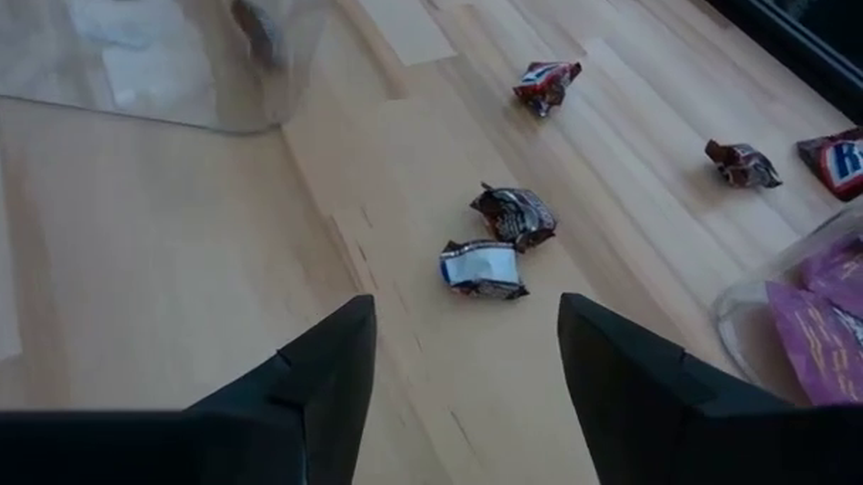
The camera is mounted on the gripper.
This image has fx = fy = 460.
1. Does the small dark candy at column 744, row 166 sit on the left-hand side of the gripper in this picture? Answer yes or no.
no
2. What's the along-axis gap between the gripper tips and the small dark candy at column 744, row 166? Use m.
0.168 m
